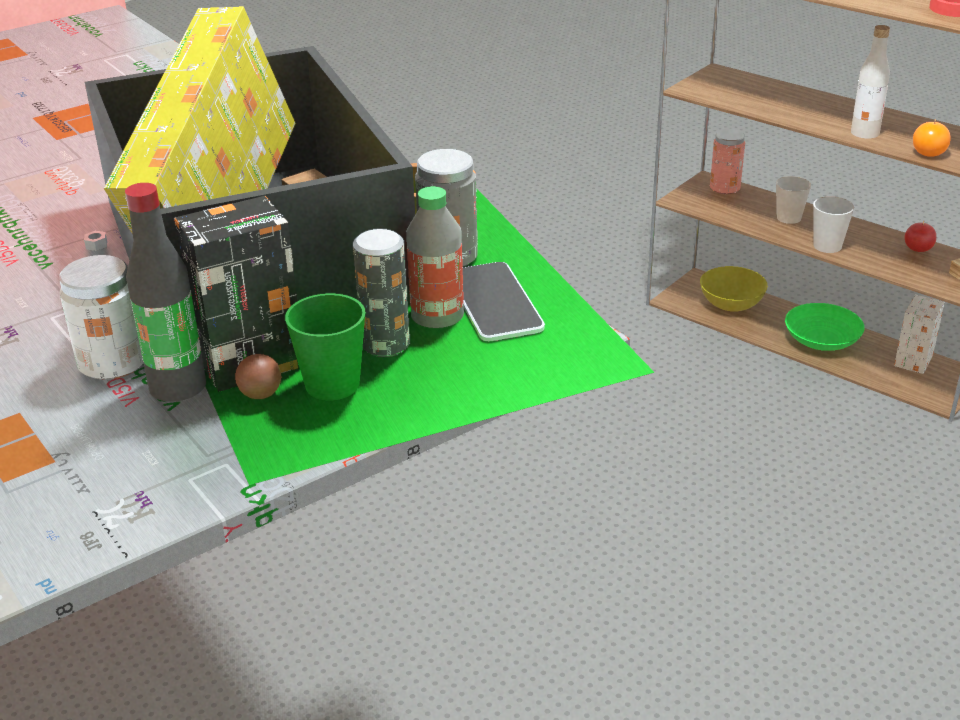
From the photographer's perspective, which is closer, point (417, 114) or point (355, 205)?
point (355, 205)

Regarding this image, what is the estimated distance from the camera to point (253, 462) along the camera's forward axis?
124.6cm

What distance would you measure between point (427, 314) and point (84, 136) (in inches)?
29.56

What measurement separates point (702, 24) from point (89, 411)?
4.04 meters

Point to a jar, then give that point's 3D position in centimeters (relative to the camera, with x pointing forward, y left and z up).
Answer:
(100,317), at (131.7, 39.2, 4.4)

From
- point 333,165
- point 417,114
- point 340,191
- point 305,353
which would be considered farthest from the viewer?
point 417,114

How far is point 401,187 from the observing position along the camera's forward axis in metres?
1.40

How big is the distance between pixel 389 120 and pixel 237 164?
9.144 feet

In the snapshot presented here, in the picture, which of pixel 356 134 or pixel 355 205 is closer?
pixel 355 205

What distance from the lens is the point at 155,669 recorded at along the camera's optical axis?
2275 millimetres

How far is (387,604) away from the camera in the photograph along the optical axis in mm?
2397

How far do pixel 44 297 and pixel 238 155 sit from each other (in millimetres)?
285

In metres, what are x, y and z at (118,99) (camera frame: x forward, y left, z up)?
(1.629, 0.462, 0.333)

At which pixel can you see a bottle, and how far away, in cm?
[162,303], 126.5 cm

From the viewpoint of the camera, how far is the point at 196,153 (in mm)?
1411

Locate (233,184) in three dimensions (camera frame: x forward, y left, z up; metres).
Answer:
(1.493, 0.289, 0.206)

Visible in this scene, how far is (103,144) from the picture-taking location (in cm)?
153.6

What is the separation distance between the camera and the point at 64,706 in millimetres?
2210

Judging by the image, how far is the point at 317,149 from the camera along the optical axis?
1.77m
